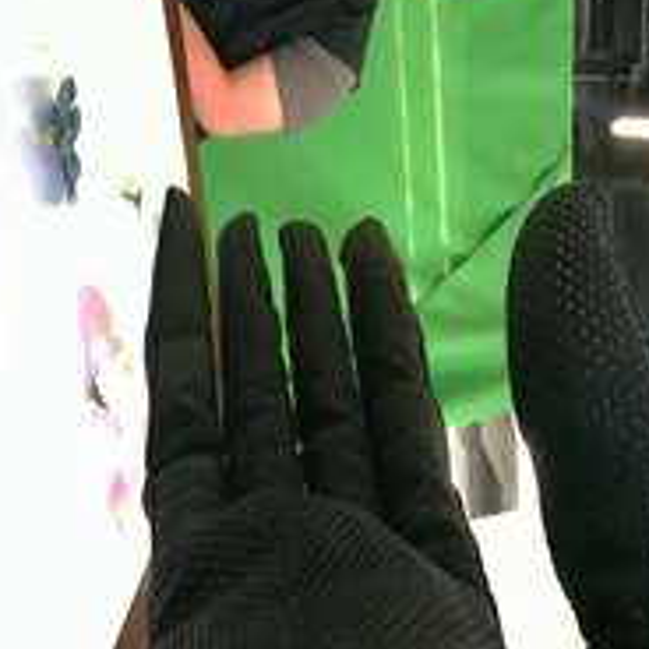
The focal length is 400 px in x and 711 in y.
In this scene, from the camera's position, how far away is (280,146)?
1444 mm

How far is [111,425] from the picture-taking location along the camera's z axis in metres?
0.292

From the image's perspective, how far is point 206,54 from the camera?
0.820 metres

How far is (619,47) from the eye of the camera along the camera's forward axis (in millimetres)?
2384

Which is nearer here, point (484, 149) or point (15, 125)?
point (15, 125)

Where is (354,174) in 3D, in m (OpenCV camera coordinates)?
(0.107, -0.306, 1.444)

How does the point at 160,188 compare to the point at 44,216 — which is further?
the point at 160,188

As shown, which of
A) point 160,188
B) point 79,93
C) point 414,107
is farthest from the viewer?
point 414,107

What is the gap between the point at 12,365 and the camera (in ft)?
0.686

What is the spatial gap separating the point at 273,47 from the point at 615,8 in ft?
8.032

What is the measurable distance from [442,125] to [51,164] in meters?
1.341

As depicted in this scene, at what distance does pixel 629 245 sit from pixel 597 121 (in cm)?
47.2

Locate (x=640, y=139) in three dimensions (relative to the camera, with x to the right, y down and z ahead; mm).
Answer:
(1742, -577, 2253)

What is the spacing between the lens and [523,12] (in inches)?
53.03

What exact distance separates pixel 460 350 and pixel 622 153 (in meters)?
1.645

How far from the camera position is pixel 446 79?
1380 millimetres

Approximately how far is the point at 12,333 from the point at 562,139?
1.634 meters

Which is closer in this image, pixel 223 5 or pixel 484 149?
pixel 223 5

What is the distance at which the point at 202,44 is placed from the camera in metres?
0.813

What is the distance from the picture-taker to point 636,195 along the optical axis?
7.783 ft

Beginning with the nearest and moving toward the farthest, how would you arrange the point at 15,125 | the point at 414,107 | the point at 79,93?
the point at 15,125 < the point at 79,93 < the point at 414,107

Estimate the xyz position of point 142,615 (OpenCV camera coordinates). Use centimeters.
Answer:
(-14.5, 13.1, 31.3)
